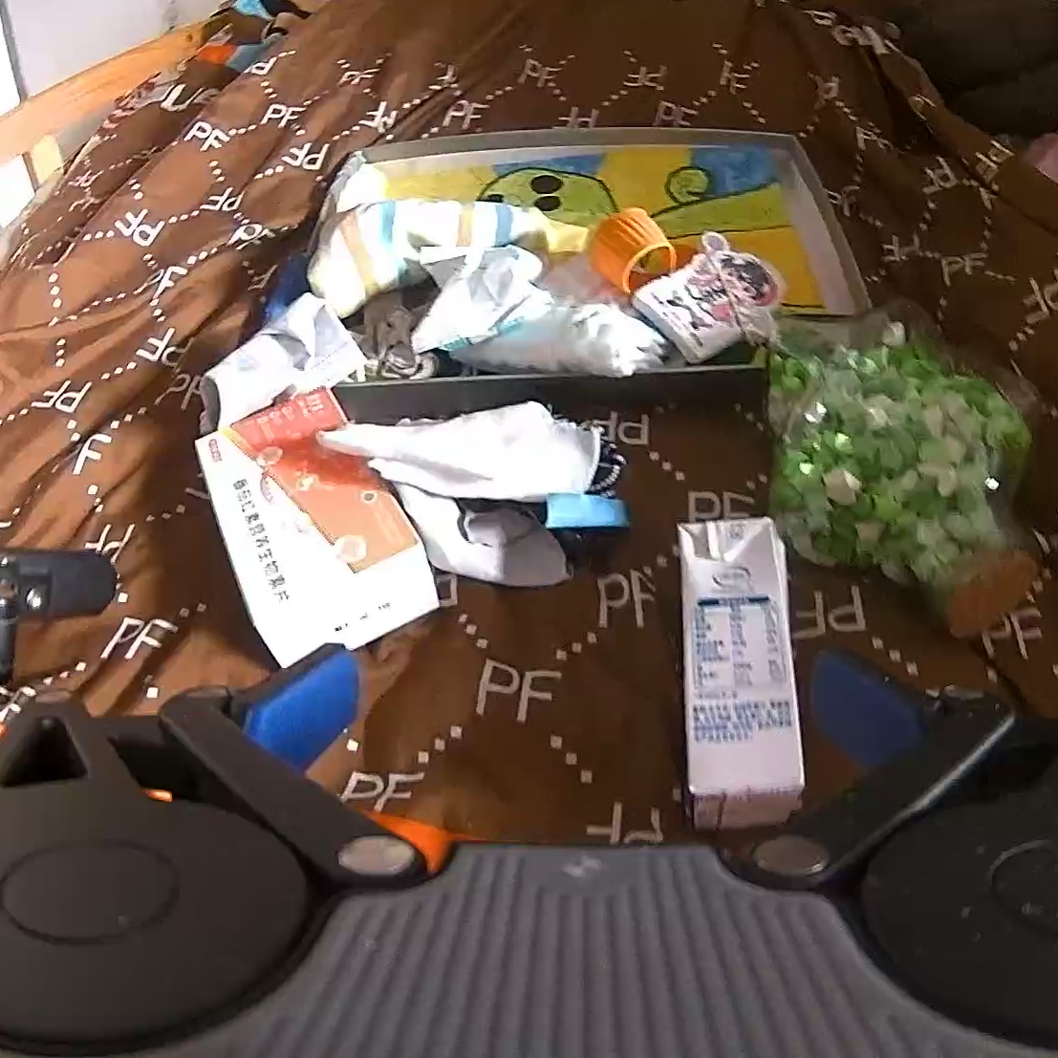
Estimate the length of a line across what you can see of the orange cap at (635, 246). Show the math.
Physical size ≈ 4.4 cm
Edge pixels: (599, 272), (661, 228)
Apparent size = √((661 − 599)² + (272 − 228)²) = 76 px
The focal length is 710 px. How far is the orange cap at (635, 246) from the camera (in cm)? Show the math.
Distance = focal length × physical size ÷ apparent size = 710 × 4.4 ÷ 76 = 41.1 cm
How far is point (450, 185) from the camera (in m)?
0.528
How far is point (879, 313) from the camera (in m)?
0.338
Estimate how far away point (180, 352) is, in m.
0.418
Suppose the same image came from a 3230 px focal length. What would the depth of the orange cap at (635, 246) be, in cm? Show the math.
Distance = focal length × physical size ÷ apparent size = 3230 × 4.4 ÷ 76 = 187.0 cm
